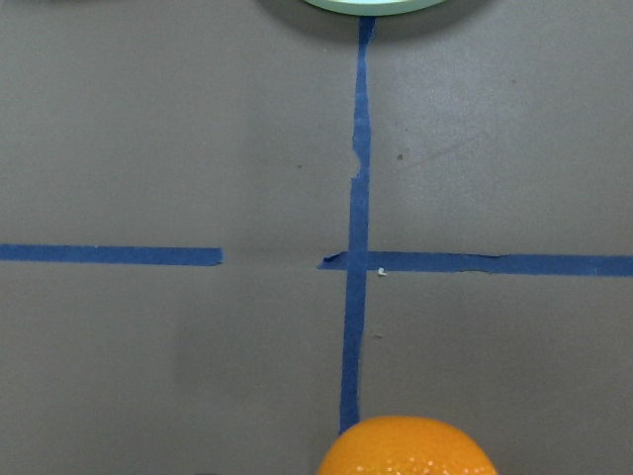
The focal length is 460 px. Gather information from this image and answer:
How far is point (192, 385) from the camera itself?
232mm

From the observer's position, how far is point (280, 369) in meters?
0.227

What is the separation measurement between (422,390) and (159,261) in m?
0.153

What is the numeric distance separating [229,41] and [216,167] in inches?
3.36

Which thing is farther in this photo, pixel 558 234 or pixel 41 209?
pixel 41 209

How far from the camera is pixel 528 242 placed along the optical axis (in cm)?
22.5

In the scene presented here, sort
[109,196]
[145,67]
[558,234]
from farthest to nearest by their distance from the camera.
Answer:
1. [145,67]
2. [109,196]
3. [558,234]

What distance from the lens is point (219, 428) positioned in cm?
22.4

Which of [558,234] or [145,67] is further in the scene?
[145,67]

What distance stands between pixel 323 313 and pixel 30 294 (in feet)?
0.555

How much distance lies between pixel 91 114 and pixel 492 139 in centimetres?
23.9

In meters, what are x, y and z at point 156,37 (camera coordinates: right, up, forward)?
(-0.104, 0.128, 0.295)

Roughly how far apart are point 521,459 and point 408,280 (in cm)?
9.3

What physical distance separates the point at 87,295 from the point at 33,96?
0.144 m

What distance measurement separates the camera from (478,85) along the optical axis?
0.251m

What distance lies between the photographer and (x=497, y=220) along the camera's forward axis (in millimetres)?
230

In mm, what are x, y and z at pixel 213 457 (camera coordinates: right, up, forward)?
(-51, -107, 221)

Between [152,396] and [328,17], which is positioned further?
[328,17]

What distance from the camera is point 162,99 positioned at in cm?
28.1

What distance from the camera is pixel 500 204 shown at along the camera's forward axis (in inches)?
9.14

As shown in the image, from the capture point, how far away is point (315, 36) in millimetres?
276

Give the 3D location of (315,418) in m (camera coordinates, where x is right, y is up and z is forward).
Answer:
(-0.001, -0.087, 0.219)

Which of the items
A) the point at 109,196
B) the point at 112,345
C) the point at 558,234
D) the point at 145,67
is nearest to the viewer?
the point at 558,234
